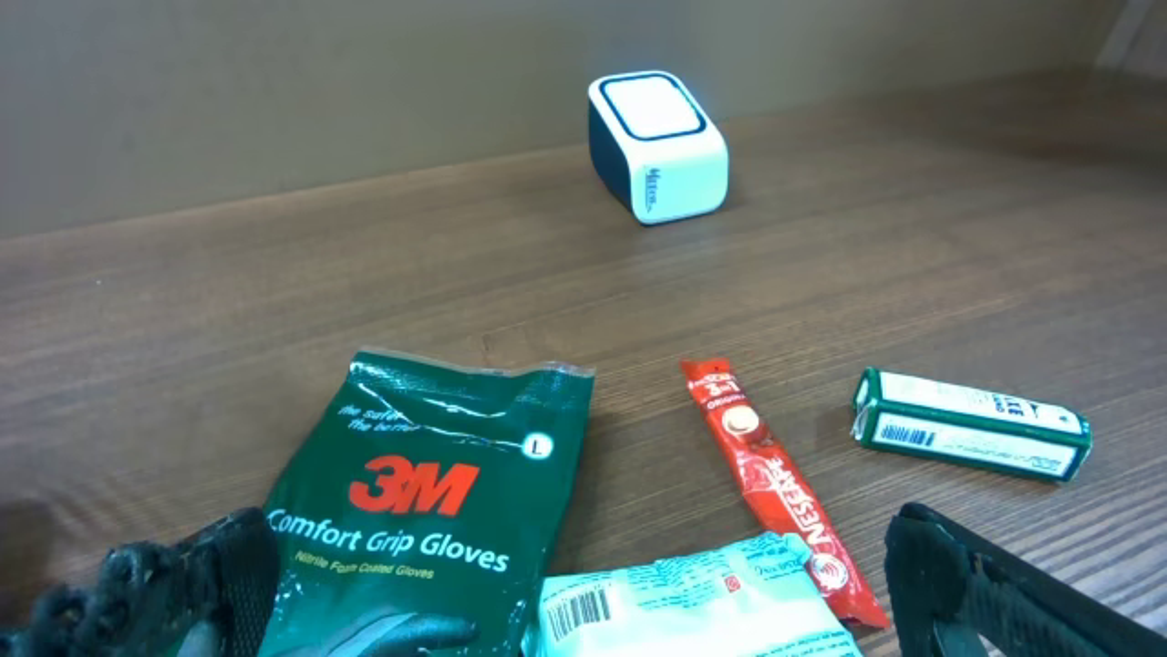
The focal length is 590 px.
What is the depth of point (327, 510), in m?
0.258
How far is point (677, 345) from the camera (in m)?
0.368
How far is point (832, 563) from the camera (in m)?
0.240
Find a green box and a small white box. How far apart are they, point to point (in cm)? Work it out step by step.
Green box: at (925, 418), depth ≈ 28.1 cm
Small white box: at (653, 137), depth ≈ 46.6 cm
Gap in the image plane ≈ 22.2 cm
Depth gap = 46.6 - 28.1 = 18.5 cm
Straight-line distance = √(gap in the image plane² + depth gap²) = √(22.2² + 18.5²) = 28.9 cm
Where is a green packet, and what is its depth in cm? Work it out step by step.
Position in the image: (423, 490)
Opposite edges: (269, 501), (560, 519)
Apparent size = √((560 - 269)² + (519 - 501)²) = 292 px
True size ≈ 13.2 cm
Depth = focal length · true size / apparent size = 590 · 13.2 / 292 = 26.7 cm
